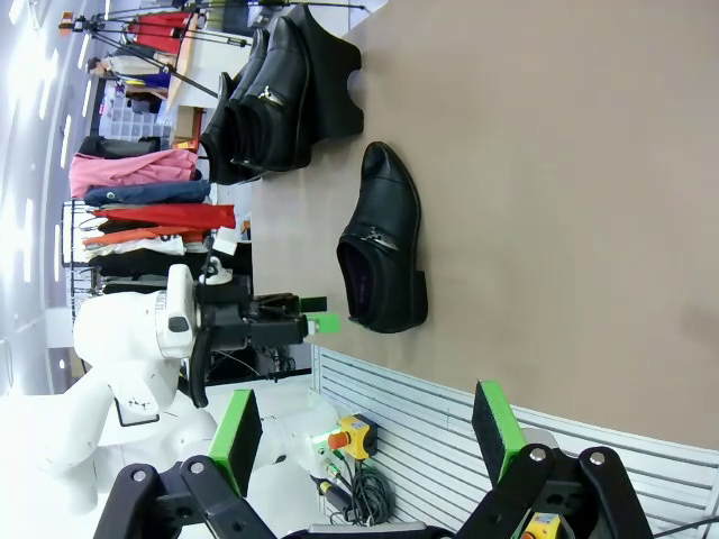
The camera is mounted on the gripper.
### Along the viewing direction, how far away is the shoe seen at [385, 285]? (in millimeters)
520 millimeters

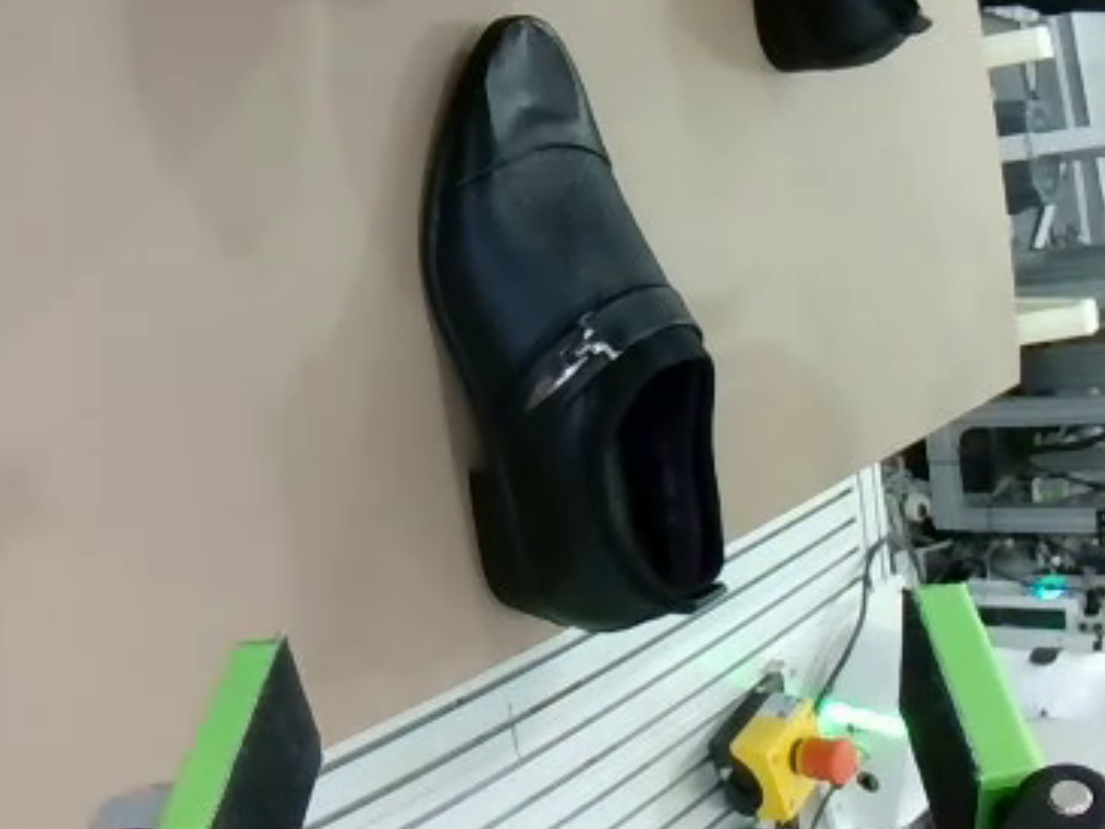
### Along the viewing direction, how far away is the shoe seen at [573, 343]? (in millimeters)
441 millimeters

